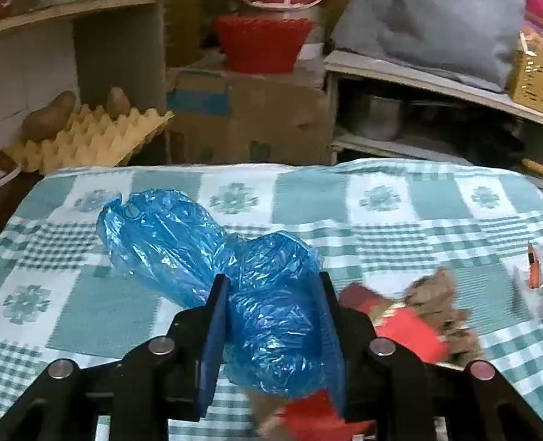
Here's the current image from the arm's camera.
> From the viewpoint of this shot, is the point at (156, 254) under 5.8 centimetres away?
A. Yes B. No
B. No
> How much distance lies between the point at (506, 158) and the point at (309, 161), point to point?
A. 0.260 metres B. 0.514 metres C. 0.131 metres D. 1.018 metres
B. 0.514 metres
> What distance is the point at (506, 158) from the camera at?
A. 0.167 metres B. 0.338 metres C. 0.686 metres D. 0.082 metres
C. 0.686 metres
